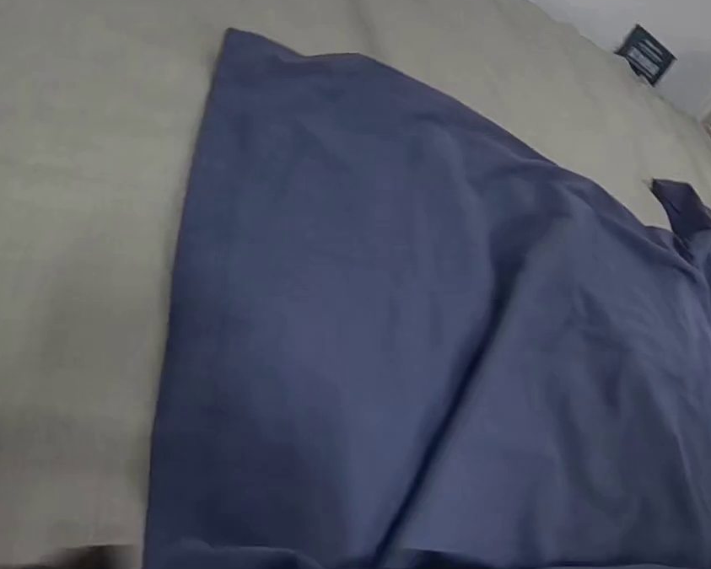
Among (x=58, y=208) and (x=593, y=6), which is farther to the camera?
(x=593, y=6)

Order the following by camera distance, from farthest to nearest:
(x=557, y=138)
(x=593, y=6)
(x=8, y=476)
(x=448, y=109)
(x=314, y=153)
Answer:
(x=593, y=6), (x=557, y=138), (x=448, y=109), (x=314, y=153), (x=8, y=476)

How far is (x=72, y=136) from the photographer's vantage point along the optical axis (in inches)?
7.34

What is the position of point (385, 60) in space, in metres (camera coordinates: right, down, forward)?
(0.027, -0.170, 0.343)

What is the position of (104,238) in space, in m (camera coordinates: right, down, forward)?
(-0.096, -0.020, 0.167)

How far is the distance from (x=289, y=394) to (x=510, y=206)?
7.74 inches

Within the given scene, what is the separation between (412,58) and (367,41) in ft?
0.131

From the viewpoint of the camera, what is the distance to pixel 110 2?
0.840ft

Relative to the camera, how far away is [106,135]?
19.5 centimetres

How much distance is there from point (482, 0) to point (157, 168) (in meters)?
0.641

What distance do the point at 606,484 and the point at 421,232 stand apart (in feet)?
0.527

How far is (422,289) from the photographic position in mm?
219

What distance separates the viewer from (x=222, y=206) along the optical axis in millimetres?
197

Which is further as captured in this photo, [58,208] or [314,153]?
[314,153]

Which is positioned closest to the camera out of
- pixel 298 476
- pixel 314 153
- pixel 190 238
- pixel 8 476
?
pixel 8 476

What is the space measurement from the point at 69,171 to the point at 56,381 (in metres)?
0.096

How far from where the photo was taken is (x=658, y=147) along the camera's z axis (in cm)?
63.0

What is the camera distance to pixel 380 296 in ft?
0.675

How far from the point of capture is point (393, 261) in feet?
0.723

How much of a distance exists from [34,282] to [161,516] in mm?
95

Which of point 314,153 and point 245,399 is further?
point 314,153

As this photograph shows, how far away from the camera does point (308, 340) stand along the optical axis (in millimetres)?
179

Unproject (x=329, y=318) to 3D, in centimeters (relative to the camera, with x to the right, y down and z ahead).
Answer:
(-1.0, 1.3, 18.8)
